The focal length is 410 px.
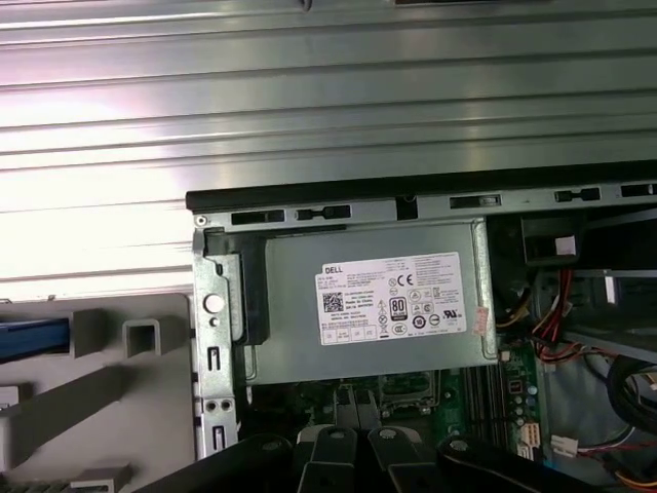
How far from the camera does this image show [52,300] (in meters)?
0.366

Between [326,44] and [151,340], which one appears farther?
[326,44]

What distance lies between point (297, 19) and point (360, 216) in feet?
0.906

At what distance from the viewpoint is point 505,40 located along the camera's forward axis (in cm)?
38.9

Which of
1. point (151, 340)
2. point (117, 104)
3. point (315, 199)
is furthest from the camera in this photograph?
point (117, 104)

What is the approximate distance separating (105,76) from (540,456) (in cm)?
51.8

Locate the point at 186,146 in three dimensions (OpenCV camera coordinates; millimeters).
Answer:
(-133, -98, 377)

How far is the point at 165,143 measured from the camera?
37.7 centimetres

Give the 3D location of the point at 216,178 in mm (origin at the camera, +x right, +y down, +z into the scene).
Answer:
(-104, -68, 376)

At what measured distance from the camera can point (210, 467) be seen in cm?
9.3

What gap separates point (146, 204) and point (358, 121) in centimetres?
21.2

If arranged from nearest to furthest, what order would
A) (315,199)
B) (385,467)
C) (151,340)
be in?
(385,467), (315,199), (151,340)

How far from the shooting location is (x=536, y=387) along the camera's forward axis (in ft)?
1.148

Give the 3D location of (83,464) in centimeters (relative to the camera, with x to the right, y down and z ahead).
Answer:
(-21.5, 18.7, 35.3)

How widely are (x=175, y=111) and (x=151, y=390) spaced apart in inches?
10.11

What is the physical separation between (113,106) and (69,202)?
0.325ft

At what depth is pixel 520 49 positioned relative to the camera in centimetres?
38.8

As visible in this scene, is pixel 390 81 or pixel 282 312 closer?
pixel 282 312

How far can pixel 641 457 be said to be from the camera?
1.188 ft

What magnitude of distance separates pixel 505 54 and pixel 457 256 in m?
0.277

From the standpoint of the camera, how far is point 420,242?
0.216m

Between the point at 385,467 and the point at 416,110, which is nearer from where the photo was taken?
the point at 385,467

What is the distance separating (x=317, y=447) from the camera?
105mm
